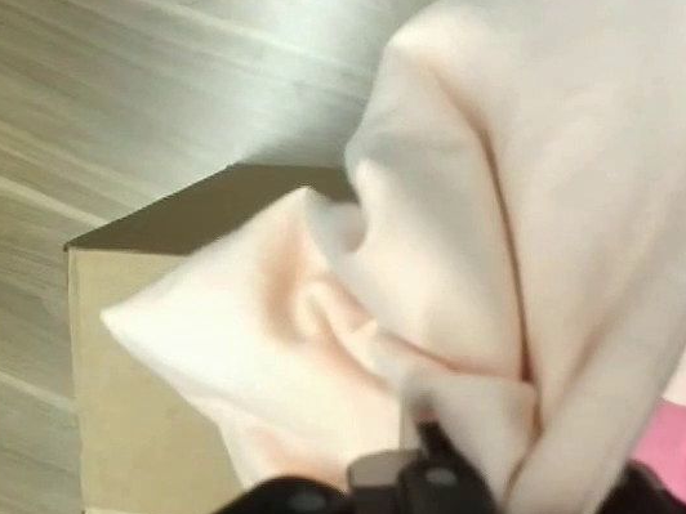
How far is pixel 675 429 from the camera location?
0.355 meters

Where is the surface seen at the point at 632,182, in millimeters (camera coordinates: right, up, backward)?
(41, 10, -137)

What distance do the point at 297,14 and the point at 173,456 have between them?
334 mm

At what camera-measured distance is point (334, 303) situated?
15.1cm

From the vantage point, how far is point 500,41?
14.7cm

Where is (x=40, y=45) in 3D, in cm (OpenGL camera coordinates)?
(-22.3, 15.5, -69.5)

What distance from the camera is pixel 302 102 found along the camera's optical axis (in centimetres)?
66.5

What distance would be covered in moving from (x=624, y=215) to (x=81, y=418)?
1.214ft

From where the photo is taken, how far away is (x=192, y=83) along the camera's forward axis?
2.227ft

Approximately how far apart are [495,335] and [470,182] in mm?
23

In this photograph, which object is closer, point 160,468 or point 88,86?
point 160,468

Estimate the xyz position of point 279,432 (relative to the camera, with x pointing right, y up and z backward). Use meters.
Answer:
(-0.011, -0.029, -0.155)

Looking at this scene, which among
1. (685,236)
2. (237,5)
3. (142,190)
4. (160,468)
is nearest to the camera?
(685,236)

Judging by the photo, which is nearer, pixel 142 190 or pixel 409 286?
pixel 409 286

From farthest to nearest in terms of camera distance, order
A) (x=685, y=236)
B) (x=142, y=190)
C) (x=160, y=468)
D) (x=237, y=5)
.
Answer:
(x=142, y=190) → (x=237, y=5) → (x=160, y=468) → (x=685, y=236)

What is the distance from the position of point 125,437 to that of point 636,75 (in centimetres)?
36.5

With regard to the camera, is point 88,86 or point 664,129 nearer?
point 664,129

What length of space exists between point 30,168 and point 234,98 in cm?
17.5

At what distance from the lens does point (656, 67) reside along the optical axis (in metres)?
0.140

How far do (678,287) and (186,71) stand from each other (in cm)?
58.5

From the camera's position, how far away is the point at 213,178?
2.086 feet

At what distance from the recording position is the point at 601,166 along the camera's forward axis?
0.138 meters

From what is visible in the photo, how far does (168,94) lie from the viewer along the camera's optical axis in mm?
685
